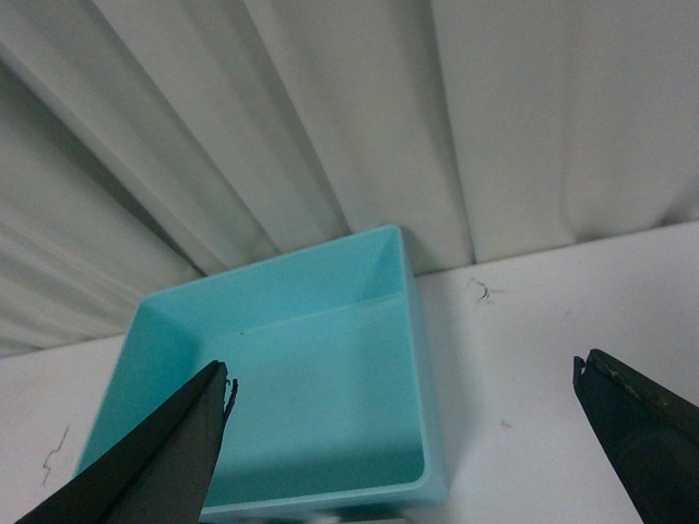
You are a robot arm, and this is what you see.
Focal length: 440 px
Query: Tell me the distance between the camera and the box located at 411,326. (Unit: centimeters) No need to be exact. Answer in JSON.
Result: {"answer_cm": 35}
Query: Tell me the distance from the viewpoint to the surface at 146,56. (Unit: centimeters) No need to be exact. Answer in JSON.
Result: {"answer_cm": 29}
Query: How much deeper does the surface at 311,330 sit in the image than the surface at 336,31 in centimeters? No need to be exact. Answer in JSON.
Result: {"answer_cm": 23}
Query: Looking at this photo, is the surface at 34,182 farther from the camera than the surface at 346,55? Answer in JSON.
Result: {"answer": true}
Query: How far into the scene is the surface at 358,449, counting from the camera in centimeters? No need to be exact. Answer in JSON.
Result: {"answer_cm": 40}
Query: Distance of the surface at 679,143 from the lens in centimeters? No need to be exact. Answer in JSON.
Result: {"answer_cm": 35}
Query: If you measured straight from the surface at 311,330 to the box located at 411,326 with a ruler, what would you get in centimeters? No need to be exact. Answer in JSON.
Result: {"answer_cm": 19}
